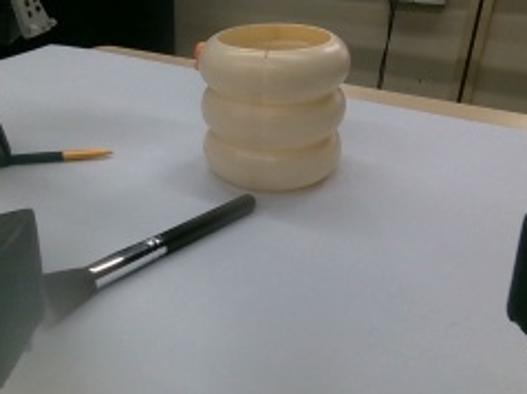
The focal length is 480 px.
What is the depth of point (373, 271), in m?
0.264
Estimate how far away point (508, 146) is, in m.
0.393
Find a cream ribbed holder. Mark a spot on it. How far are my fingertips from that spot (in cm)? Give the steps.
Where the fingertips would meet: at (268, 220), depth ≈ 11.2 cm
Cream ribbed holder: at (272, 64), depth ≈ 28.8 cm
Forward = object depth - fingertip depth = 28.8 - 11.2 = 17.6 cm
Right of the fingertips ≈ 1.6 cm
Down from the fingertips ≈ -8.3 cm
Straight-line distance = √(forward² + right² + down²) = √(17.6² + 1.6² + (-8.3)²) = 19.5 cm
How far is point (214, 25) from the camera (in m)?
1.772
